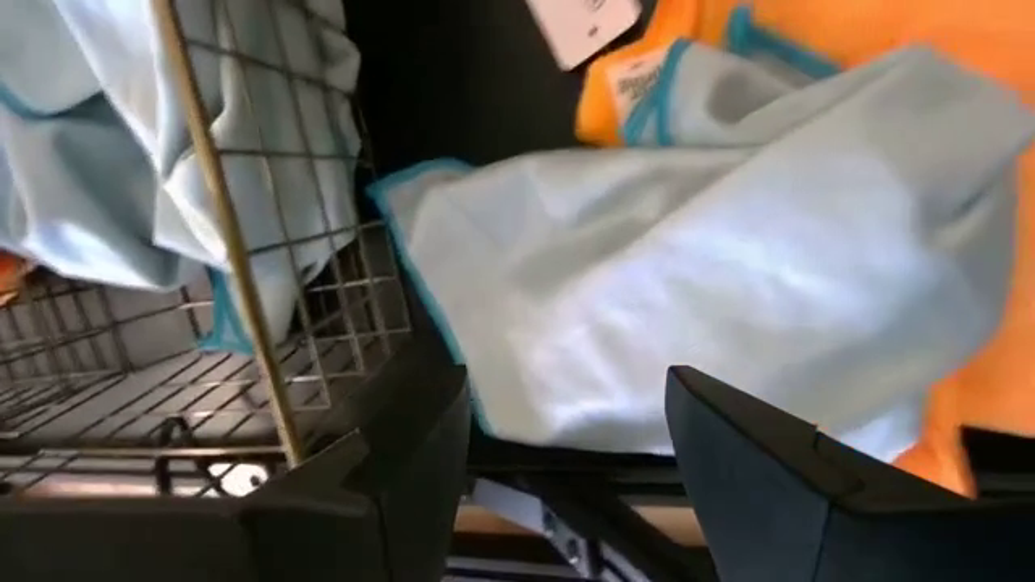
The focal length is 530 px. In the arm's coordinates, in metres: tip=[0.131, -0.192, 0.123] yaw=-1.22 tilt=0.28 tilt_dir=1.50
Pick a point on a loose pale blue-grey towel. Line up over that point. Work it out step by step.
Loose pale blue-grey towel: pixel (696, 257)
Spot straight below the gripper: (609, 301)
Offset right in the picture ≈ 0.027 m
Offset up in the picture ≈ 0.017 m
Picture right, in the arm's axes = (cos(yaw), sin(yaw)) = (cos(-1.22), sin(-1.22)) = (0.344, -0.939)
Picture up, in the arm's axes = (-sin(yaw), cos(yaw)) = (0.939, 0.344)
Move = offset right × picture right + offset up × picture up = 0.027 × (0.344, -0.939) + 0.017 × (0.939, 0.344) = (0.025, -0.020) m
Goal = tip + move = (0.131, -0.192) + (0.025, -0.020) = (0.156, -0.212) m
Length of the move = √(0.025² + (-0.020)²) = 0.032 m
Lined up before the move (within 0.02 m)? 0.032 ≥ 0.02, so no
